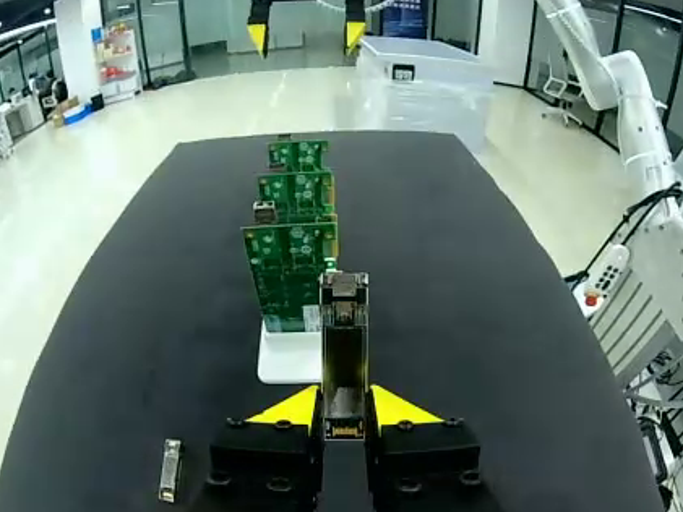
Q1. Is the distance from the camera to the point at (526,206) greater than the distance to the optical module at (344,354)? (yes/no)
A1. yes

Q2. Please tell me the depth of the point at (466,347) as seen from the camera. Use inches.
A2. 12.8 in

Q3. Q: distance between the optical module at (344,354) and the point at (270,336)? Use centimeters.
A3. 22.6 cm

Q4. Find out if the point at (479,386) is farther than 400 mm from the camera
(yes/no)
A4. no

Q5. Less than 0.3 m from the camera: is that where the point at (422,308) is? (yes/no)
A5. no

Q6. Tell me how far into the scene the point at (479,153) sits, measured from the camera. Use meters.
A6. 2.494 m

